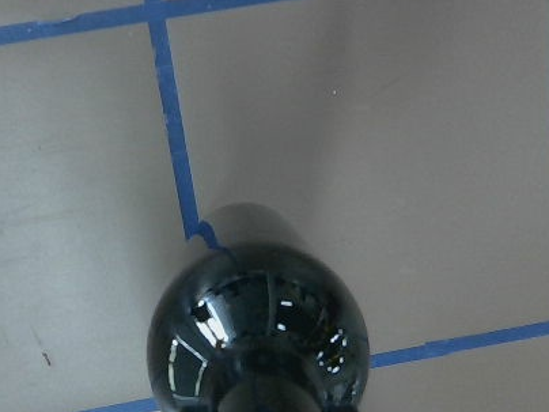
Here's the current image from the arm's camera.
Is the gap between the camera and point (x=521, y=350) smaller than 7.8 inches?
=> no
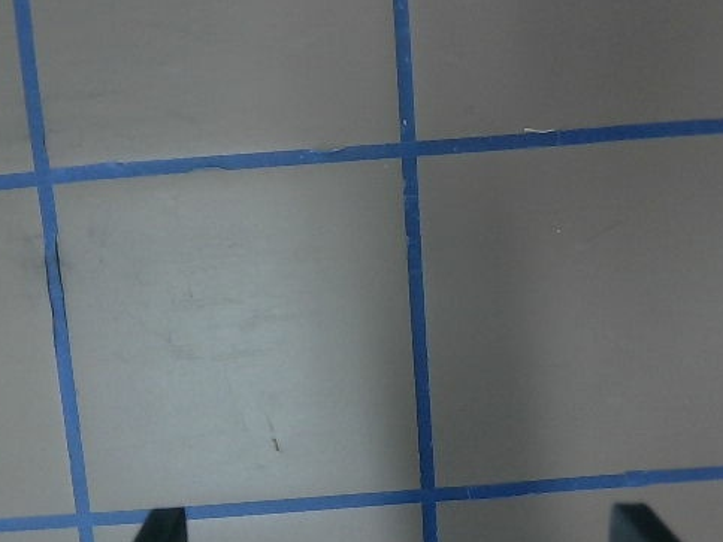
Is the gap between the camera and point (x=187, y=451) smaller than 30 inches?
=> yes
